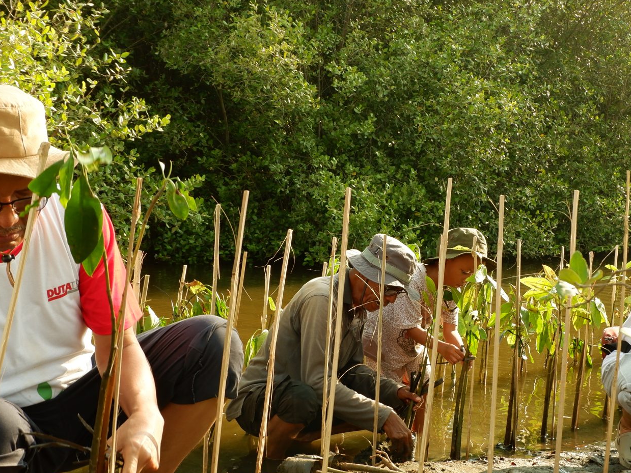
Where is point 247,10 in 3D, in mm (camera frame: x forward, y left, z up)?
(11106, 854, 2938)

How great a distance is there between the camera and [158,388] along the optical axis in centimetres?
229

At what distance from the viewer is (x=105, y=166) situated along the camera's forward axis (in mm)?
7368

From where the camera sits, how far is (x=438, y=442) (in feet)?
14.5

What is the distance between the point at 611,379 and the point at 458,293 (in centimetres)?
102

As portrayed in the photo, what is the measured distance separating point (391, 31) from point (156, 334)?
34.8ft

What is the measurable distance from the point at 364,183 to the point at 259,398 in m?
7.69

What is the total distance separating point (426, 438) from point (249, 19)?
9.00 m

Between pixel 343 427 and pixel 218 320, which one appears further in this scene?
pixel 343 427

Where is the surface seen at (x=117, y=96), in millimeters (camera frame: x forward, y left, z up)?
(11972, 2698, 1919)

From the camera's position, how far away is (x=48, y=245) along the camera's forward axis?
2.15m

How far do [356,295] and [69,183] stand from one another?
2446mm

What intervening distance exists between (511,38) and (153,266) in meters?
6.75

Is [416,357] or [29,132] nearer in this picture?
[29,132]

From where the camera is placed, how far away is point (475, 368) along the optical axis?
581cm

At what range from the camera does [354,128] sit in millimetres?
11526

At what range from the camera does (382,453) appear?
3.37 m

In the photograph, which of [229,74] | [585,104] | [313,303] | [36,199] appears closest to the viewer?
[36,199]

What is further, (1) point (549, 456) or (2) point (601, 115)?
(2) point (601, 115)

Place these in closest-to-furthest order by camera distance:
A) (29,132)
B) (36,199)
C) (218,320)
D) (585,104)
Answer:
(36,199)
(29,132)
(218,320)
(585,104)

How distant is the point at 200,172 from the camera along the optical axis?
11952 mm

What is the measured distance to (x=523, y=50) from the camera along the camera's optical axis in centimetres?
1330

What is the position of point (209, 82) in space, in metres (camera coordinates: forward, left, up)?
(11.22, 1.37, 2.02)
